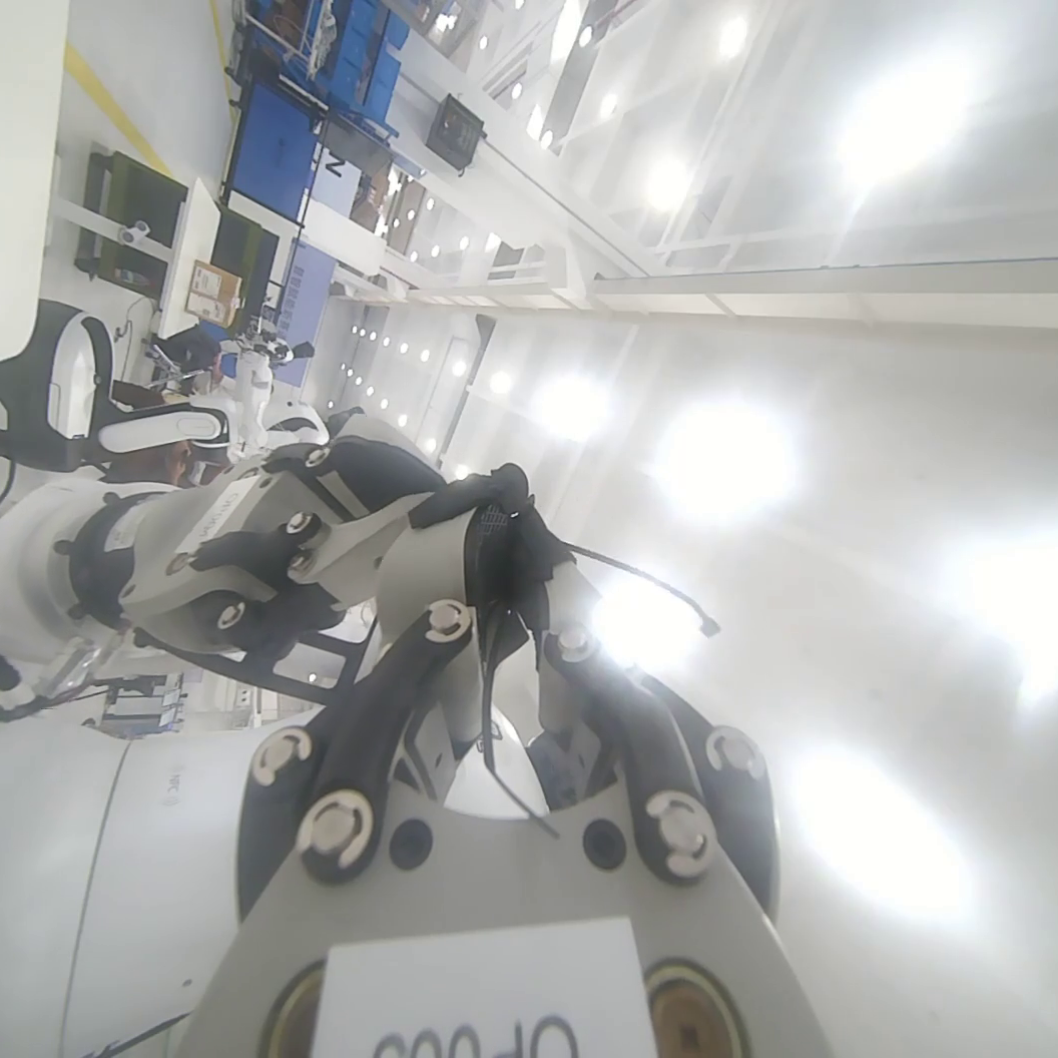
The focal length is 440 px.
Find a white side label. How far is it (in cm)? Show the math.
Position in the image: (562, 990)
Edge pixels: (324, 988), (643, 988)
Apparent size = 643 - 324 = 319 px
Physical size: about 3.6 cm
Depth = focal length * physical size / apparent size = 440 * 3.6 / 319 = 5.0 cm
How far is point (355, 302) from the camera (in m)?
7.19
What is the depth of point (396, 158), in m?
3.35
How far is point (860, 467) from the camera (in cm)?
210.4
